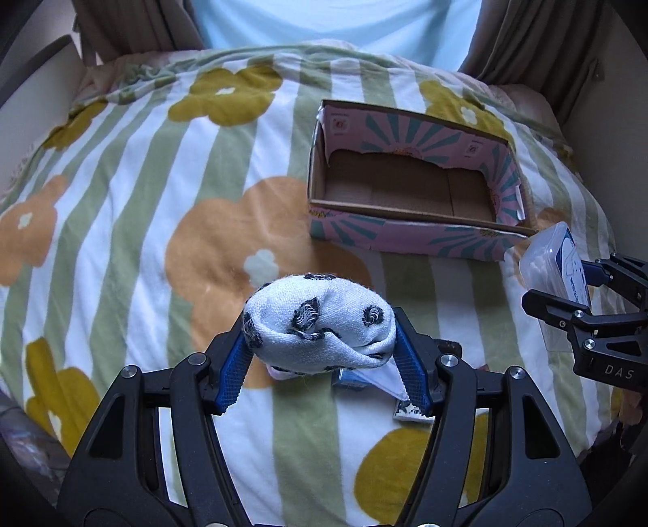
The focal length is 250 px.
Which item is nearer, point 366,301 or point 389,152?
point 366,301

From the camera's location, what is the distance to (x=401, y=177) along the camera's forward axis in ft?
1.252

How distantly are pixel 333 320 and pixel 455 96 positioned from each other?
654 mm

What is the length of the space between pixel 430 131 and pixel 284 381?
39.2 cm

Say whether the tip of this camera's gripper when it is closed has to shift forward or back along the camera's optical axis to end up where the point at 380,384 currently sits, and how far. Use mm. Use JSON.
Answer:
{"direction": "forward", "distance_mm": 97}

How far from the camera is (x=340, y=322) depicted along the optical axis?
88 millimetres

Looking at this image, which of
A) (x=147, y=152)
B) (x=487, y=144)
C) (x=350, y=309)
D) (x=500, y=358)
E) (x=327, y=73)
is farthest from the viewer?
(x=327, y=73)

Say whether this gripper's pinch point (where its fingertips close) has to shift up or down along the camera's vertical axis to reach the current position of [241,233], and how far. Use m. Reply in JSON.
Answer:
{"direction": "up", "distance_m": 0.057}

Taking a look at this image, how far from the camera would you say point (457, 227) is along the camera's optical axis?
0.260 meters

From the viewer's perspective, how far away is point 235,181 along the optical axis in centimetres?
36.1

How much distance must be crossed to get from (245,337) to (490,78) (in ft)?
3.441

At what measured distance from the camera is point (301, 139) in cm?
40.2

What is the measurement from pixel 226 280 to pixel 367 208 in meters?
0.195

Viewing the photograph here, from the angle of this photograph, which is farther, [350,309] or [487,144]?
[487,144]

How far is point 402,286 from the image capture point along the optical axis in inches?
12.47

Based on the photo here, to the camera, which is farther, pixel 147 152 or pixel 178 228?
pixel 147 152

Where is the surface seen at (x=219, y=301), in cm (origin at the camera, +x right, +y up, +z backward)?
(-12.9, -6.4, -28.5)

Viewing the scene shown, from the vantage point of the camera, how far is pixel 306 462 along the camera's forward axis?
0.185 meters

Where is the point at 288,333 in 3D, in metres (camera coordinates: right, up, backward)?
(-0.012, -0.029, -0.084)

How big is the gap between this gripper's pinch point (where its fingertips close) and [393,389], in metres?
0.165

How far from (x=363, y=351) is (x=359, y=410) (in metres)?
0.199

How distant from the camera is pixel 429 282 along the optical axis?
0.321 metres

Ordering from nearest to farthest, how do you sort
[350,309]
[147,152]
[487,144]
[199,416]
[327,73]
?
[199,416] → [350,309] → [487,144] → [147,152] → [327,73]

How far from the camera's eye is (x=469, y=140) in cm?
32.0

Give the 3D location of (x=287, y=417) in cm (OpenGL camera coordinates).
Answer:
(-3.8, -17.8, -22.0)

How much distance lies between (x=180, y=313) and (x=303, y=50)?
26.21 inches

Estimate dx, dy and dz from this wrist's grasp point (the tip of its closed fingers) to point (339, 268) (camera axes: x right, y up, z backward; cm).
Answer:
(2.0, 1.1, -19.3)
